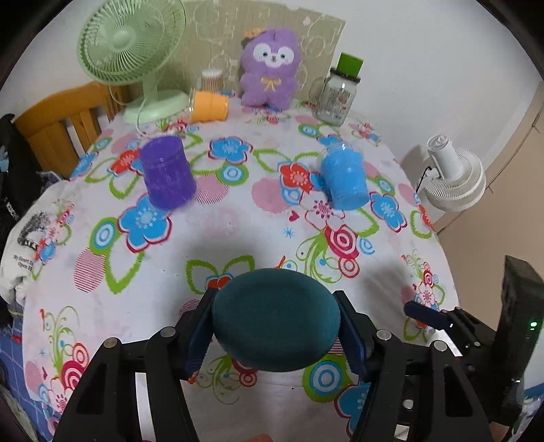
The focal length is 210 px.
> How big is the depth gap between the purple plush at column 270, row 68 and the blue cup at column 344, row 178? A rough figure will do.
84 millimetres.
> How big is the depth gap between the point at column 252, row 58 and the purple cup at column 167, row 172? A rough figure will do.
138 millimetres.
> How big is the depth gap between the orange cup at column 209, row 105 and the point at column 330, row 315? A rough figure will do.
232 millimetres.
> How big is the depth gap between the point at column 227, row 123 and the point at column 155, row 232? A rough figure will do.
141 millimetres.
